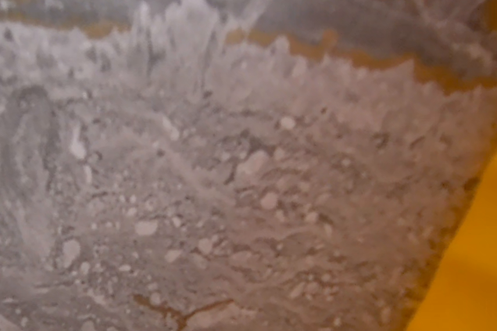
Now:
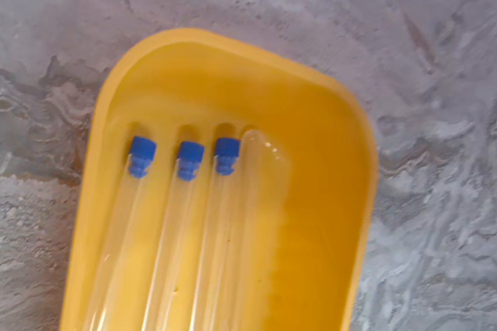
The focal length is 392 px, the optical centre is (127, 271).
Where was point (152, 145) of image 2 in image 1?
out of view
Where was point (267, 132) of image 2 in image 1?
out of view
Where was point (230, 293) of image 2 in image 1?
out of view
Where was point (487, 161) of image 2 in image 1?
out of view
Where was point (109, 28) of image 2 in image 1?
out of view
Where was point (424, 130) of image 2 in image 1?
out of view
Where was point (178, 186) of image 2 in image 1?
out of view
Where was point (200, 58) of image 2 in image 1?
out of view
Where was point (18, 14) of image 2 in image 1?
out of view
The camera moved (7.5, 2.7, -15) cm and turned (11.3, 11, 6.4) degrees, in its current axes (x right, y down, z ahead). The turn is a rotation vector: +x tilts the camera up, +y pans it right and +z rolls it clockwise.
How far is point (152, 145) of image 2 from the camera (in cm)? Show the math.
Match in image 1: out of view, so can't triangulate
Estimated depth ≈ 23.1 cm
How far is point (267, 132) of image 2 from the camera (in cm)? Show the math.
Match in image 1: out of view, so can't triangulate
Estimated depth ≈ 25.6 cm
